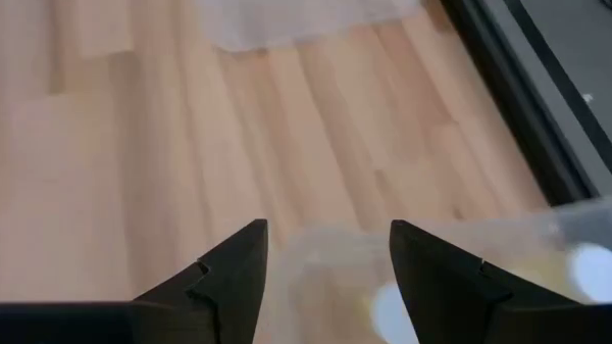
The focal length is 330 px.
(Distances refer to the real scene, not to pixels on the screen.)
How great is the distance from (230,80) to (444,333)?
0.721 ft

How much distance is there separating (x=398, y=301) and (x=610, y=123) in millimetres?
1601

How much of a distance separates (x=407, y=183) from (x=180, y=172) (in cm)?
15.4

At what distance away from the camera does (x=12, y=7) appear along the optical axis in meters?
0.258

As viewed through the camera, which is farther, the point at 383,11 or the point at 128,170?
the point at 383,11

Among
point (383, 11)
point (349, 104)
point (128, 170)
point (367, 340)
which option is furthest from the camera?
point (383, 11)

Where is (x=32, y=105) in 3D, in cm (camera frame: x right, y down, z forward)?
(-19.5, -4.7, 23.1)

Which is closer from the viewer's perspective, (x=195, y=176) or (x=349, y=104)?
(x=195, y=176)

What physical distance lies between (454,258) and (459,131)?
0.620 ft

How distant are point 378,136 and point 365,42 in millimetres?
82

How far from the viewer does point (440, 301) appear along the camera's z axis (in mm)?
76

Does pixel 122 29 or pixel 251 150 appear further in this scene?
pixel 122 29

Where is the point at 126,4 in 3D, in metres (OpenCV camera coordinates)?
(-0.145, -0.136, 0.265)

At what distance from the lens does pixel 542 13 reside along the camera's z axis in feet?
4.646

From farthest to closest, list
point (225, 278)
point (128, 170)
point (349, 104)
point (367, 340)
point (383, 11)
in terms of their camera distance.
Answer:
1. point (383, 11)
2. point (349, 104)
3. point (128, 170)
4. point (367, 340)
5. point (225, 278)

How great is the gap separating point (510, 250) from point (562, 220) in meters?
0.043

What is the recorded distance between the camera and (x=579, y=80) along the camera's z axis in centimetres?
131.5

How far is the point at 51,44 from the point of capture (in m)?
0.249

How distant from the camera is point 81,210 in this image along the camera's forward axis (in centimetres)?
20.8

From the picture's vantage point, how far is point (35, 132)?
0.225 m

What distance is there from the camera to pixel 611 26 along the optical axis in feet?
4.636

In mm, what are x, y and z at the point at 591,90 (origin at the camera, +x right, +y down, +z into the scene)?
(1121, -321, 1303)

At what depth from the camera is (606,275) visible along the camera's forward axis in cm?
14.7
